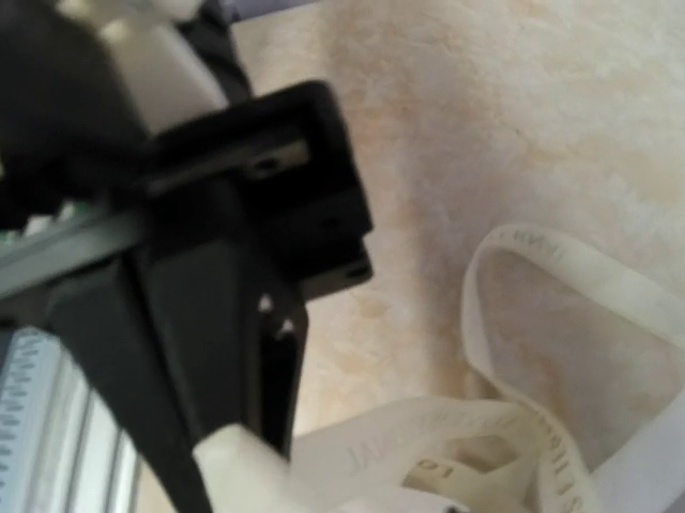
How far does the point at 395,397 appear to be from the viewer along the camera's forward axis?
0.941 ft

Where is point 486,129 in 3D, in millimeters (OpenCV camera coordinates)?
(109, -93, 385)

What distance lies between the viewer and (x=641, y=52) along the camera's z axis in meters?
0.395

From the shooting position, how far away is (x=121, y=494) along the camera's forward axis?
290 mm

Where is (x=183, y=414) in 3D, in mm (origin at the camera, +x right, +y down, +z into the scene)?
(-31, 32, 105)

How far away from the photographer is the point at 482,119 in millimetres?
393

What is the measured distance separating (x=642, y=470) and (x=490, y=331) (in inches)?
4.61

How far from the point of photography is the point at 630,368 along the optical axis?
0.261 m

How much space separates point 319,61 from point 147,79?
425 millimetres

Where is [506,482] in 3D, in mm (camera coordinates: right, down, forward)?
(77, 103, 231)

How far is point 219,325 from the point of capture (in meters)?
0.102

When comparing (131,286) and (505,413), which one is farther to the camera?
(505,413)

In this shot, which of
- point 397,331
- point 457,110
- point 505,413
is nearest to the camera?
point 505,413

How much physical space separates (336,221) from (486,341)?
18.5 cm

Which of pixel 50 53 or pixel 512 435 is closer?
pixel 50 53

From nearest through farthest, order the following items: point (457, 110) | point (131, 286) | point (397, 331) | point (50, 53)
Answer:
point (50, 53) → point (131, 286) → point (397, 331) → point (457, 110)

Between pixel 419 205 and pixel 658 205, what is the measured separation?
155 mm

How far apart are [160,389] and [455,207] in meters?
0.277

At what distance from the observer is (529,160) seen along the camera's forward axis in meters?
0.359

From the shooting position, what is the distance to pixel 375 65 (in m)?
0.464

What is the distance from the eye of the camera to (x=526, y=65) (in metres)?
0.417

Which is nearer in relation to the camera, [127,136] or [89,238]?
[127,136]

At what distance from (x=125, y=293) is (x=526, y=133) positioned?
336mm
